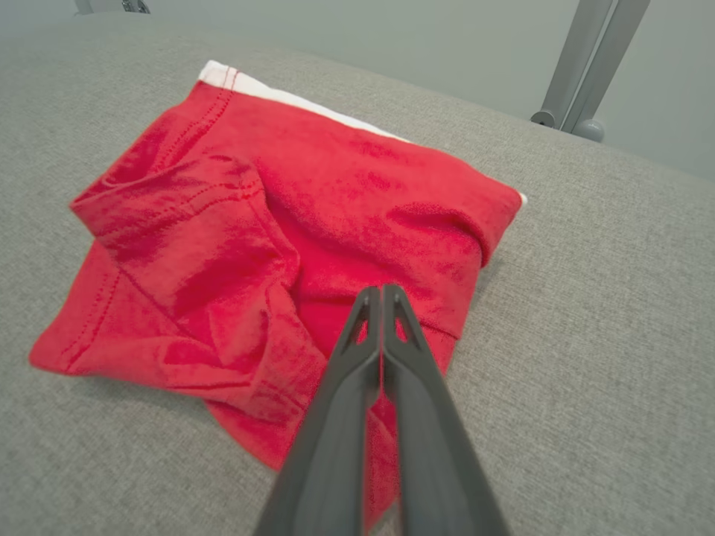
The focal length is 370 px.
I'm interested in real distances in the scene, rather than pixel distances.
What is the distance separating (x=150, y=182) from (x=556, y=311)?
17.8 cm

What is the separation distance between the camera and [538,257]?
0.190 m

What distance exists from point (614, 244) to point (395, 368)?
0.601 ft

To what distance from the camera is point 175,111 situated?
16.5 cm

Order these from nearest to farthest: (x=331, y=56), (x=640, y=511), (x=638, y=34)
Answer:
1. (x=640, y=511)
2. (x=638, y=34)
3. (x=331, y=56)

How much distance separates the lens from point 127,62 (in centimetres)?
34.5

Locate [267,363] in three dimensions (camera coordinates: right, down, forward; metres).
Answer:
(-0.026, 0.027, 0.106)

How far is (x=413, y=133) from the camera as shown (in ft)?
0.868

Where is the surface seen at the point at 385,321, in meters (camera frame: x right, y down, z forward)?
(0.007, 0.013, 0.088)

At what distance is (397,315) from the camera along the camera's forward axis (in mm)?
94

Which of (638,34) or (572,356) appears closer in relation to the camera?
(572,356)

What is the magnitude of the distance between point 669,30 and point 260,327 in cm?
56.6

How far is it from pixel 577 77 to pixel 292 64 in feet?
1.299

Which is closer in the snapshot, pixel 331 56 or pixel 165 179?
pixel 165 179

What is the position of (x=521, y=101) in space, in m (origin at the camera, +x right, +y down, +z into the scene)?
(0.250, -0.253, 0.549)

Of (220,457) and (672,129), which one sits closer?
(220,457)

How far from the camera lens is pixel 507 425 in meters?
0.141

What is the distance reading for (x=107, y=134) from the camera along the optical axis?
0.265 metres

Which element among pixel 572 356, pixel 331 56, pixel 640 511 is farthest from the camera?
pixel 331 56

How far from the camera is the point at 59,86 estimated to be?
0.318m

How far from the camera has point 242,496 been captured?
0.130 meters

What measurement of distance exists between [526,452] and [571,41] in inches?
21.05

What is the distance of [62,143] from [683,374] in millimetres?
392
